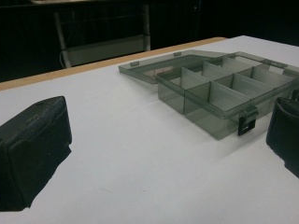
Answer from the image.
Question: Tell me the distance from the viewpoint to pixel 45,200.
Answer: I'd say 0.177 m.

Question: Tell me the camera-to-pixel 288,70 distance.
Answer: Roughly 0.311 m from the viewpoint.

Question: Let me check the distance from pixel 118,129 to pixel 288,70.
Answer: Approximately 0.277 m.

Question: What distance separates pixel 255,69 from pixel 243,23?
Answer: Somewhere around 1.023 m.

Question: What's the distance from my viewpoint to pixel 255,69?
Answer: About 0.315 m from the camera.

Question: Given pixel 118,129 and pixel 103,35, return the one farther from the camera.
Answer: My answer is pixel 103,35.

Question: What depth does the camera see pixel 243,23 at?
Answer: Looks like 1.155 m.

